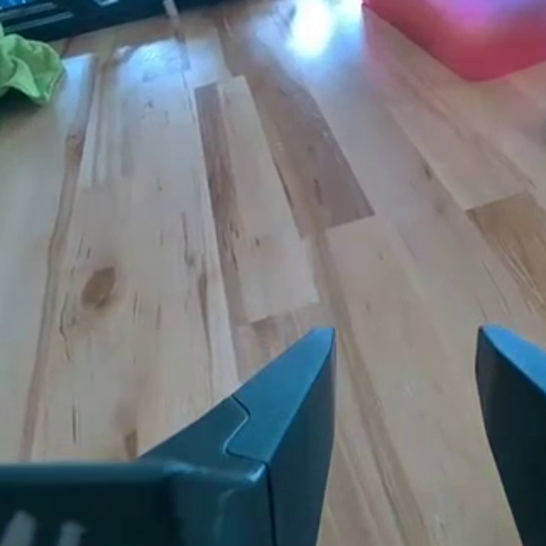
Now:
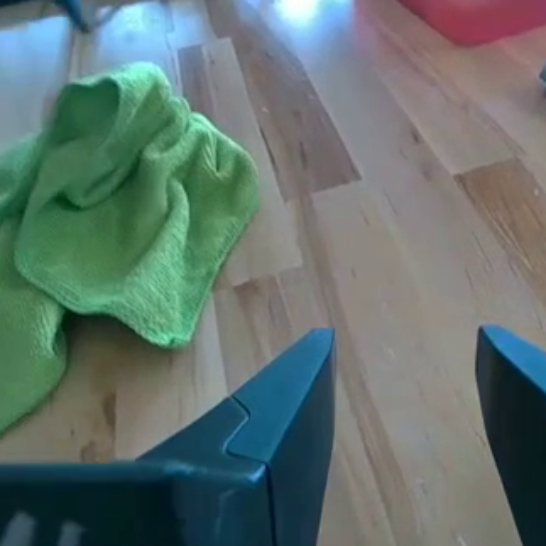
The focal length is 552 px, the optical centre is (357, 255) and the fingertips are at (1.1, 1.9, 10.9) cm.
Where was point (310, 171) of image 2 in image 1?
[324, 207]
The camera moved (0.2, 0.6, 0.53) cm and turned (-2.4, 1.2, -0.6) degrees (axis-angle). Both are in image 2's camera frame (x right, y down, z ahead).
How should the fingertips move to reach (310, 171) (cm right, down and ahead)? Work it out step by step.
Same point in image 1: (324, 207)
Lens distortion: small
Corrected for the turn = (324, 207) rotated by (2.4, -1.2, 0.6) degrees = (313, 183)
Shift in y = 183 - 171 = 12 px
Pixels from centre = 183 - 255 = -72 px
Depth = (focal length * move down - pixels from centre * move ahead) / shift = (552 * 0.6 - (-72) * 0.53) / 12 = (331.2 - (-38.16)) / 12 = 369.36 / 12 = 30.8 cm
Right of the camera = (x - centre x) * depth / focal length = (310 - 357) * 30.8 / 552 = -2.6 cm
Down from the camera = (y - centre y) * depth / focal length = (171 - 255) * 30.8 / 552 = -4.7 cm
From the fingertips = (right, down, depth) - fingertips = (-2.6, -4.7, 30.8) - (1.1, 1.9, 10.9) = (-3.7, -6.6, 19.9) cm
Between the fingers? no
